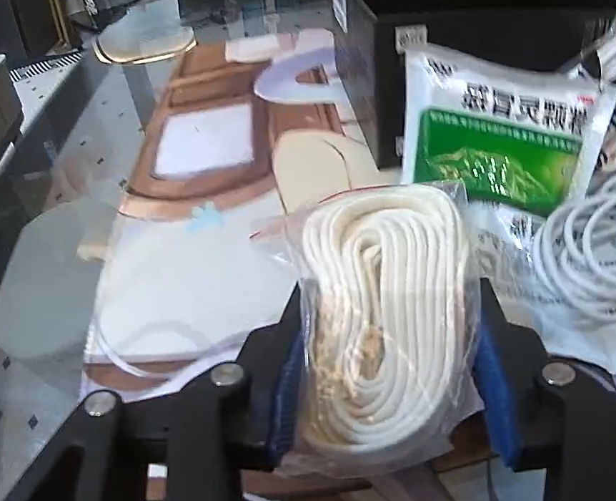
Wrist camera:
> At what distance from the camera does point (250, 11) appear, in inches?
67.1 inches
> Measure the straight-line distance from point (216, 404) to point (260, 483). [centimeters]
5.6 centimeters
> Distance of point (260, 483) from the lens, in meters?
0.117 meters
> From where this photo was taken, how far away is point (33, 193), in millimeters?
237 millimeters
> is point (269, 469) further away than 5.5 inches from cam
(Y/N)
N
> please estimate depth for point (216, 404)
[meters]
0.078 meters
